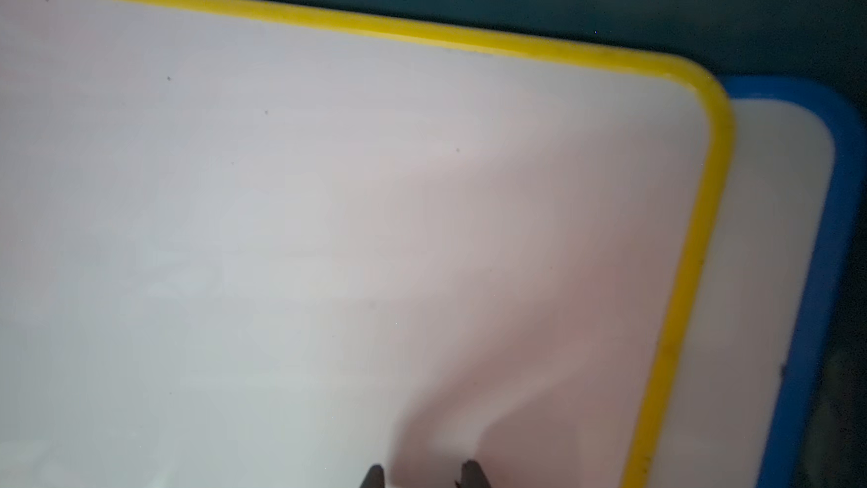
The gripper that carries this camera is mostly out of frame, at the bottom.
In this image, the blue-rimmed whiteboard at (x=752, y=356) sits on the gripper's right.
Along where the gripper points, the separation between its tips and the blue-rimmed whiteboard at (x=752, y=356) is 0.8 centimetres.
